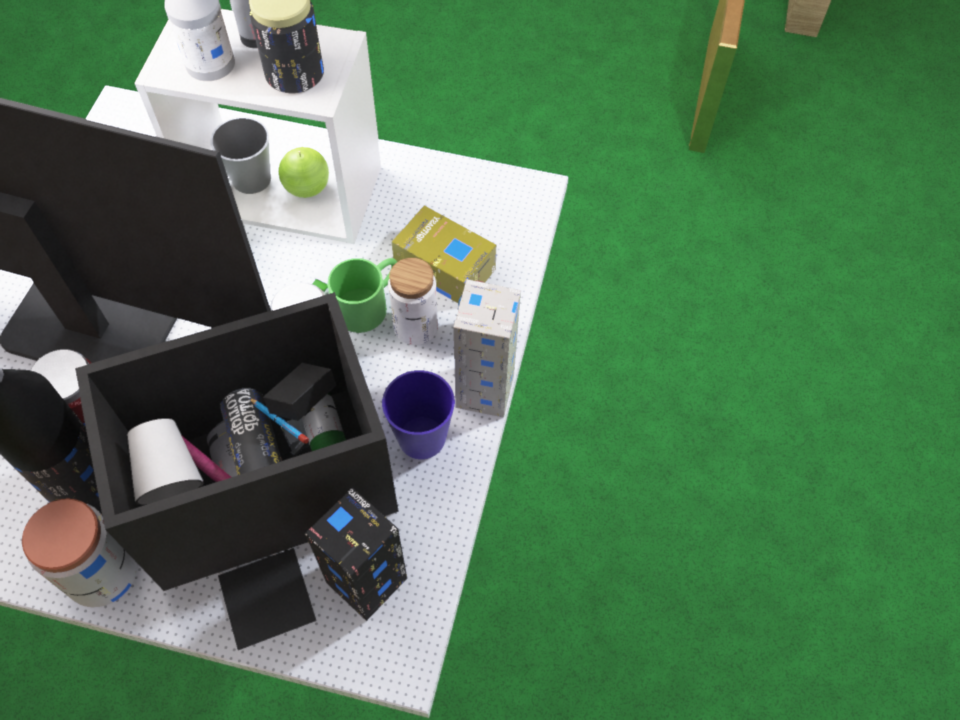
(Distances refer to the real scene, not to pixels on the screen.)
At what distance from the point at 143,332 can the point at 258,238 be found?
0.219 m

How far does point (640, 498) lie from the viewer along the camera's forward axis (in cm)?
218.0

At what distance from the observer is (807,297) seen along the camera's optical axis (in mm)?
2449

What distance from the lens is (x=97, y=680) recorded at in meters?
1.976

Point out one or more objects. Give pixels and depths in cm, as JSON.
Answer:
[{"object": "pencil", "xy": [280, 421], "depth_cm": 112.3}]

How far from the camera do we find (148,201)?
1.058 meters

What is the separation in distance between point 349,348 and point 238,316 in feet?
0.668

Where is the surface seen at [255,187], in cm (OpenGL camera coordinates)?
(-33.6, 25.8, -146.5)

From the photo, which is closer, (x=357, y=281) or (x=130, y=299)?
(x=130, y=299)

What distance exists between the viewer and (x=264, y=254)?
56.58 inches

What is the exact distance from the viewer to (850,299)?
8.030 feet

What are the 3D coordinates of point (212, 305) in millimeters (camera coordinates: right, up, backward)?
(-335, 68, -1225)

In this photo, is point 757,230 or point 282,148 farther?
point 757,230

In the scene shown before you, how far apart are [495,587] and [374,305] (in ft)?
3.114

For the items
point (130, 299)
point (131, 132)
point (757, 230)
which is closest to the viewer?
point (131, 132)

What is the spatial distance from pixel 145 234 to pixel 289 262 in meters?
0.326

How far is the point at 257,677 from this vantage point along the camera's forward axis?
6.501 feet

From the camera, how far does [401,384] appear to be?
4.042 ft
